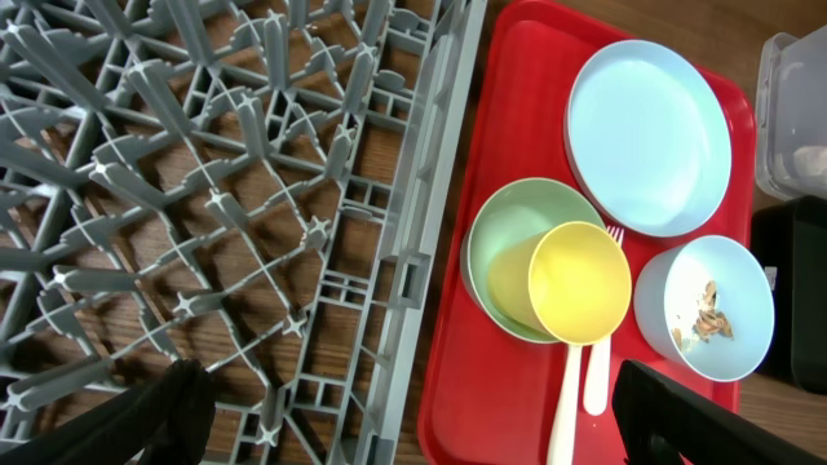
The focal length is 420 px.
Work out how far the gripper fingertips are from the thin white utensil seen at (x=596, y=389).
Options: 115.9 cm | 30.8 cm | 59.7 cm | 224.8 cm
30.8 cm
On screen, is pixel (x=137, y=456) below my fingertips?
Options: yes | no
yes
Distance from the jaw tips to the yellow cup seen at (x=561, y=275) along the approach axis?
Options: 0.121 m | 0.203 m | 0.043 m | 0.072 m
0.203 m
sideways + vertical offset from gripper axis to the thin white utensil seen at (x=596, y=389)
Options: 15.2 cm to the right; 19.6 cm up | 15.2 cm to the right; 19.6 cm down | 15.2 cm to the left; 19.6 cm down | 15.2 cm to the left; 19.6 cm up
15.2 cm to the right; 19.6 cm down
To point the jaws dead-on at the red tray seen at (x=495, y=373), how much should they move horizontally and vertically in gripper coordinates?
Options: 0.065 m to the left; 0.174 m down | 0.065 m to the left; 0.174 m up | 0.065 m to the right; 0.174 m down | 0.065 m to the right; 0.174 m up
0.065 m to the right; 0.174 m down
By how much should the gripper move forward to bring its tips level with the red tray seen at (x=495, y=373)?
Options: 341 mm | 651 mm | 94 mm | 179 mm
179 mm
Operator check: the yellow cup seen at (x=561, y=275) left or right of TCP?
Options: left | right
right
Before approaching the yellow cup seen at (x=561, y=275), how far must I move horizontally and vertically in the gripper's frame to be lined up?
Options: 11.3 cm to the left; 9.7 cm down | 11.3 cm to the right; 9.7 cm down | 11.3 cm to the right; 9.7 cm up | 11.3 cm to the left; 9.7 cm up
11.3 cm to the right; 9.7 cm down
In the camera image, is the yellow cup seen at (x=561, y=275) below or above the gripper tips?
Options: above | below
above
